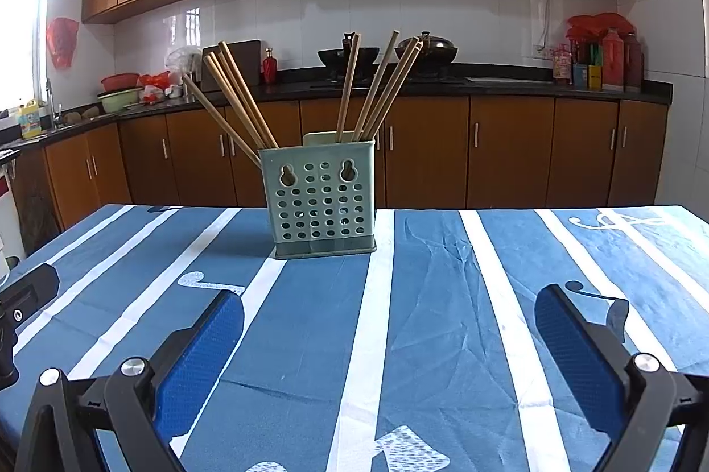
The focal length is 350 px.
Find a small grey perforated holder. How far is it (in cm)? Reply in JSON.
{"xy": [320, 186], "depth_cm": 40.1}
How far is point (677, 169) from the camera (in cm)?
140.8
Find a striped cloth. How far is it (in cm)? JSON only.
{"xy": [389, 406], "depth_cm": 22.3}
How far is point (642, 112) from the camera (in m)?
1.456
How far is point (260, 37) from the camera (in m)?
1.935
